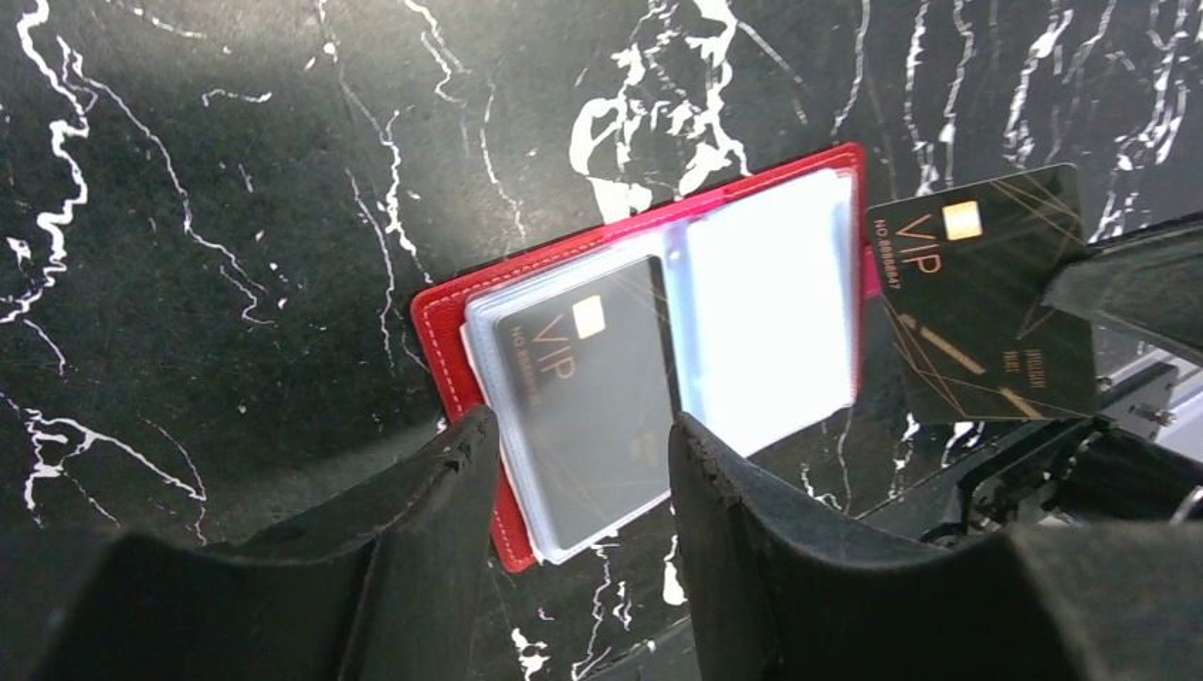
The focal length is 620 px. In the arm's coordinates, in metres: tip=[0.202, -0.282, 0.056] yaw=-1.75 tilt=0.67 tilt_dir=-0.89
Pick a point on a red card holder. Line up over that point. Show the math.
Red card holder: at (436, 308)
Where the gripper would land: (536, 376)
Error right in the image ≈ -0.024 m
Error up in the image ≈ 0.021 m
Image right, in the arm's axes = (cos(yaw), sin(yaw)) = (cos(-1.75), sin(-1.75)) = (-0.178, -0.984)
Image up, in the arm's axes = (-sin(yaw), cos(yaw)) = (0.984, -0.178)
Move = error right · image right + error up · image up = -0.024 · (-0.178, -0.984) + 0.021 · (0.984, -0.178) = (0.025, 0.020) m
Goal = tip + move = (0.202, -0.282) + (0.025, 0.020) = (0.227, -0.262) m
Length of the move = √(0.025² + 0.020²) = 0.032 m
Already lined up (within 0.02 m)? 0.032 ≥ 0.02, so no
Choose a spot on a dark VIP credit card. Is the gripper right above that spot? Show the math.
Dark VIP credit card: at (975, 241)
Where the gripper would land: (536, 376)
Error right in the image ≈ 0.125 m
Error up in the image ≈ 0.034 m
Image right, in the arm's axes = (cos(yaw), sin(yaw)) = (cos(-1.75), sin(-1.75)) = (-0.178, -0.984)
Image up, in the arm's axes = (-sin(yaw), cos(yaw)) = (0.984, -0.178)
Move = error right · image right + error up · image up = 0.125 · (-0.178, -0.984) + 0.034 · (0.984, -0.178) = (0.011, -0.129) m
Goal = tip + move = (0.202, -0.282) + (0.011, -0.129) = (0.213, -0.411) m
Length of the move = √(0.011² + (-0.129)²) = 0.129 m
Lined up (within 0.02 m)? 0.129 ≥ 0.02, so no
